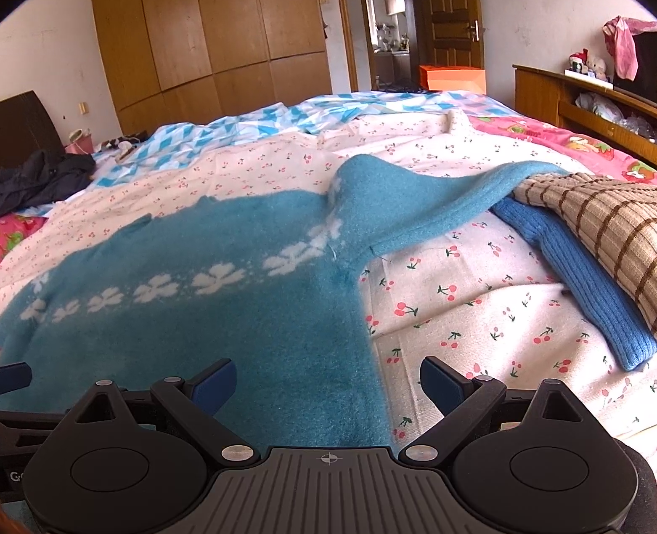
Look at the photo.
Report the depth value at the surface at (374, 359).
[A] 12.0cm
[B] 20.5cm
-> [B] 20.5cm
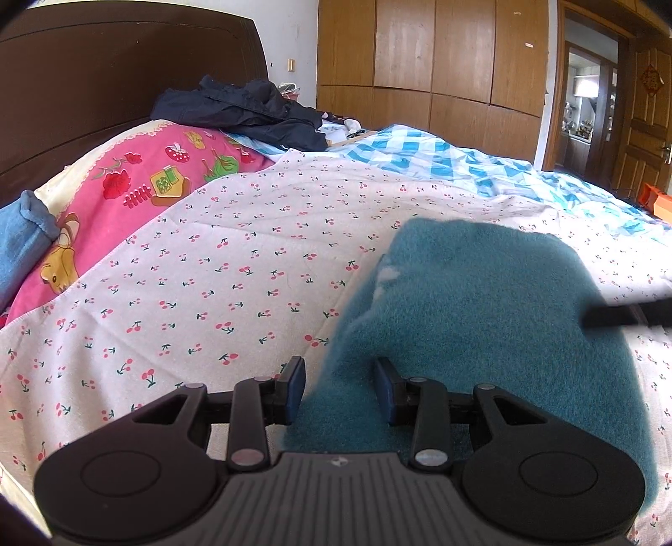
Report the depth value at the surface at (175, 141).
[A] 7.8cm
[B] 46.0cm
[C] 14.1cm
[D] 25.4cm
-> [B] 46.0cm
